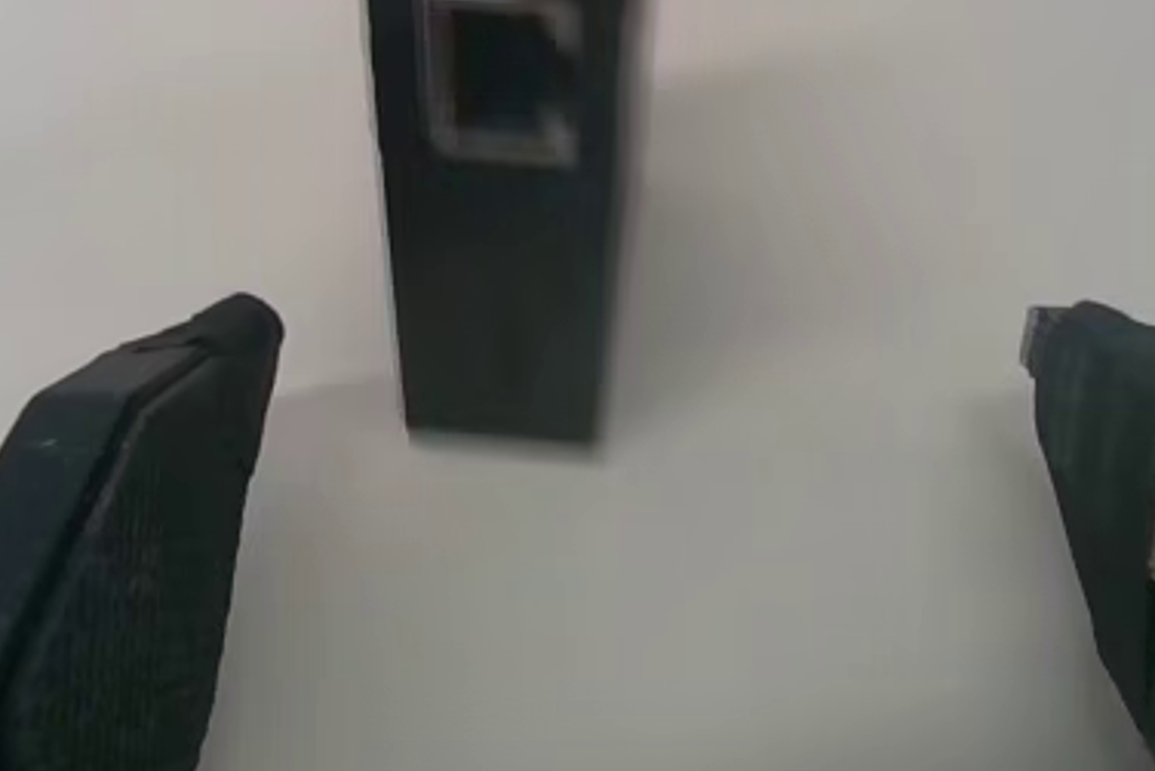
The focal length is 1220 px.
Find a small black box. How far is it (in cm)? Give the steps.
Pixel: (517, 176)
Endpoints: (367, 43), (639, 72)
Size in pixels = √((639 - 367)² + (72 - 43)²) = 274 px
Actual size ≈ 2.0 cm
Depth = focal length · actual size / size in pixels = 1220 · 2.0 / 274 = 8.9 cm
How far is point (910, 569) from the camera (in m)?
0.106
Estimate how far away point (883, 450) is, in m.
0.115
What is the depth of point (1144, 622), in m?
0.078
